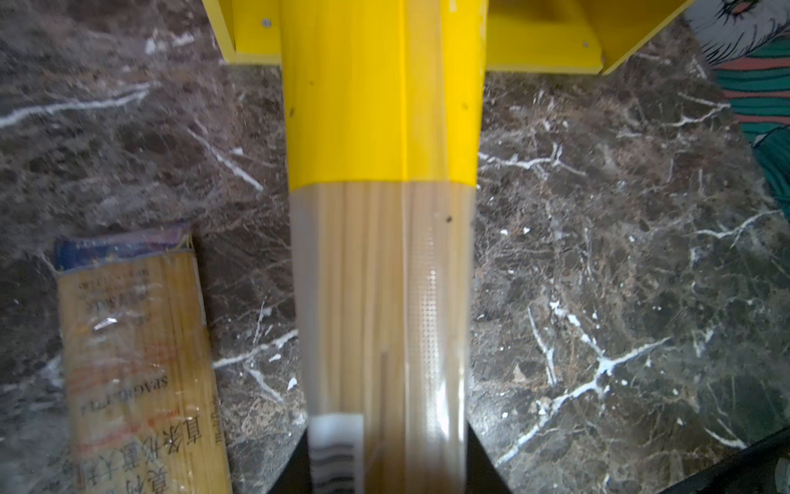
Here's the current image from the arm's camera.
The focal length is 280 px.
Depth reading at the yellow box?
Somewhere near 394 millimeters.
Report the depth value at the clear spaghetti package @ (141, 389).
Roughly 174 millimeters.
